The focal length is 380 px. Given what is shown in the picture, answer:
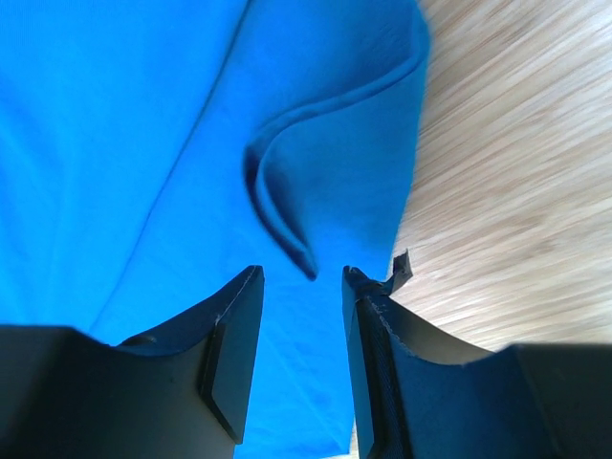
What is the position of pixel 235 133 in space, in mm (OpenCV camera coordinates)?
(-32, -42, 165)

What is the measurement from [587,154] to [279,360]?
0.199 meters

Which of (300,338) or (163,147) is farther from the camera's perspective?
(300,338)

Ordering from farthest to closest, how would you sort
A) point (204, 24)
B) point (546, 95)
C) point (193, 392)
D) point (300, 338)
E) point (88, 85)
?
point (300, 338) → point (88, 85) → point (204, 24) → point (546, 95) → point (193, 392)

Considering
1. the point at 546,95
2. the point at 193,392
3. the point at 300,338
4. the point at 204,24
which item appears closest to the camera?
the point at 193,392

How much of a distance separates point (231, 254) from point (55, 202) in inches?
5.39

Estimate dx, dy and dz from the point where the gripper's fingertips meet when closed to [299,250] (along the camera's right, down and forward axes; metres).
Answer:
(-0.001, -0.008, 0.036)

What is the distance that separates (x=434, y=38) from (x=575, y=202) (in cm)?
7.3

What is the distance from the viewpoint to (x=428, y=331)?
0.278ft

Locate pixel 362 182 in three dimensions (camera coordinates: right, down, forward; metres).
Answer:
(0.023, -0.019, 0.154)

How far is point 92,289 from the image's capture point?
28.8 cm

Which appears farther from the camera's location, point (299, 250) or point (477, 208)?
point (299, 250)

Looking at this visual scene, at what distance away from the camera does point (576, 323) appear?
0.492ft

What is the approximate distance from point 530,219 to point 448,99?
0.175 ft

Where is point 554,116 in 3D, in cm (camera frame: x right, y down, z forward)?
(7.8, -3.6, 11.6)

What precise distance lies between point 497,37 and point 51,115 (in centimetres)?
22.1

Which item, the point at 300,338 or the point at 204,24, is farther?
the point at 300,338

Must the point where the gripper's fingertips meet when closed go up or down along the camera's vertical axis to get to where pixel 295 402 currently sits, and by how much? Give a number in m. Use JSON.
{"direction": "down", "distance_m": 0.104}

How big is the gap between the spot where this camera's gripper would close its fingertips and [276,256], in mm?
47

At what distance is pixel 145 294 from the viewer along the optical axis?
0.263 m

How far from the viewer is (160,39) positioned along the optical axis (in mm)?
153

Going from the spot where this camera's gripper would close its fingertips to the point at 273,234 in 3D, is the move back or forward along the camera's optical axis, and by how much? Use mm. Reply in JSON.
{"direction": "forward", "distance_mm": 38}

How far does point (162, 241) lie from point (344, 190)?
12.5 cm

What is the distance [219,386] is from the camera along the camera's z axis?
0.265 feet

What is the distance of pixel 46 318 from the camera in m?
0.353

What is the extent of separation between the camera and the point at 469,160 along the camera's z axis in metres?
0.134

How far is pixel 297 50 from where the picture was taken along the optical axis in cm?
13.6
